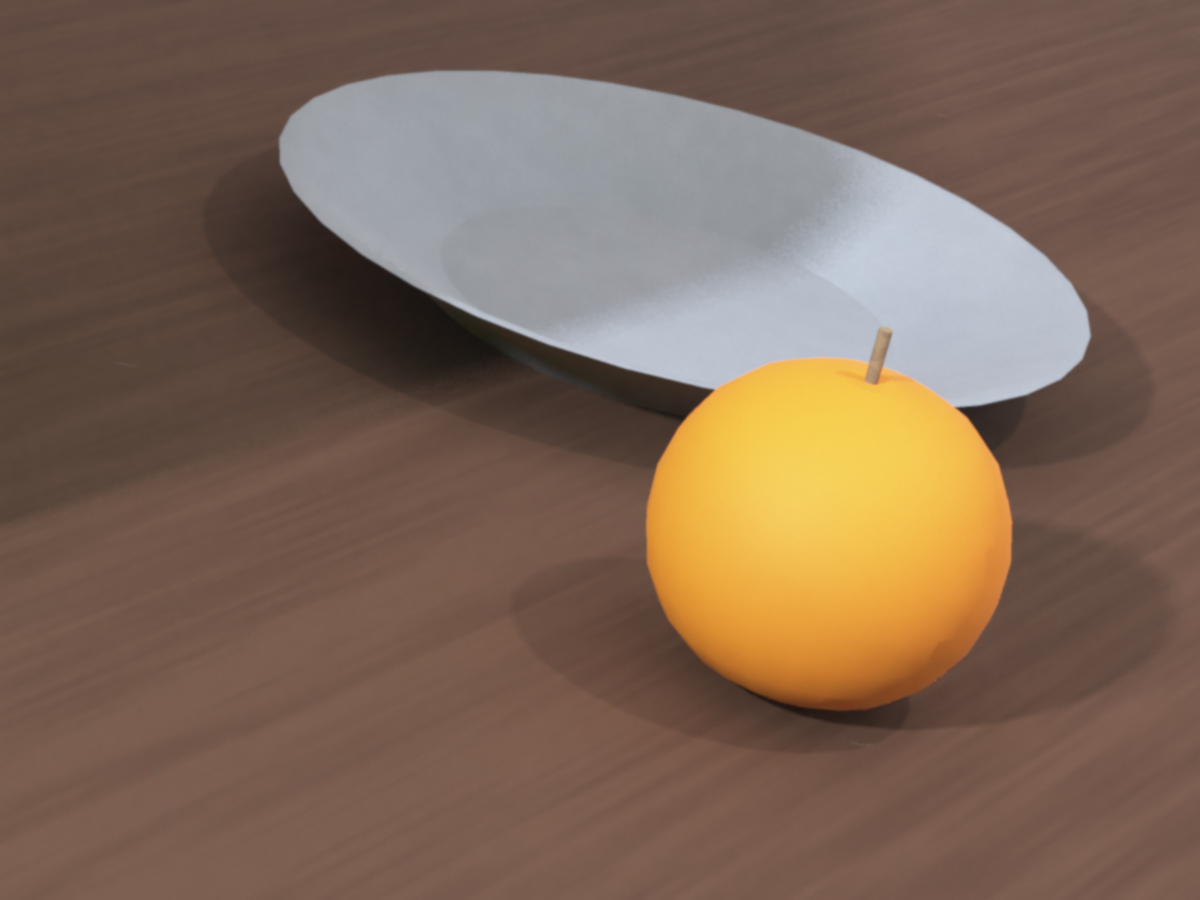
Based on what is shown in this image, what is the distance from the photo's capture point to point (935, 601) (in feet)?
1.96

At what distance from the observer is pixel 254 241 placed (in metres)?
0.77

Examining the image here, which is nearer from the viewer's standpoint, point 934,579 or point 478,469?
point 934,579

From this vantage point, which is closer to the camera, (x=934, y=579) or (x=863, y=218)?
(x=934, y=579)

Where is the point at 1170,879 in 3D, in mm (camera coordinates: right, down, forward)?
(98, 74, 598)

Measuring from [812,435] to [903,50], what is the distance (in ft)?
1.47

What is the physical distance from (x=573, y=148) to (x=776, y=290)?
0.07m

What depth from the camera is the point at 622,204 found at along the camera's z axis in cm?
83.2

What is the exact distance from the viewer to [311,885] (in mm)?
533

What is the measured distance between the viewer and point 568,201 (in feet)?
2.71

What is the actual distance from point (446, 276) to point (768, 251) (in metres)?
0.10

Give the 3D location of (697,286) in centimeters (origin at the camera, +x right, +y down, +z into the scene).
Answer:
(2.2, -3.7, 79.6)

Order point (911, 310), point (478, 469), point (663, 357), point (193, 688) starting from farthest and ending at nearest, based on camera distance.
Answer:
point (911, 310) → point (663, 357) → point (478, 469) → point (193, 688)

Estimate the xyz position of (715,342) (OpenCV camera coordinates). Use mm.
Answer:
(25, -24, 767)

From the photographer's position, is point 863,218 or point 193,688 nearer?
point 193,688

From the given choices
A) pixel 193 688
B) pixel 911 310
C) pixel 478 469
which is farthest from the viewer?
pixel 911 310

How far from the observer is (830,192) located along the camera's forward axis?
84.3cm

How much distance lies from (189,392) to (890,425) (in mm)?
159

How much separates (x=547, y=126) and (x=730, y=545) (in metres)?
0.26

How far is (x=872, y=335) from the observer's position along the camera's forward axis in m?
0.79

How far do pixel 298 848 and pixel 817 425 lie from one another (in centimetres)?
12.1

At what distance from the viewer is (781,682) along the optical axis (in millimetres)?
605

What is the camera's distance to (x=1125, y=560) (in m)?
0.72
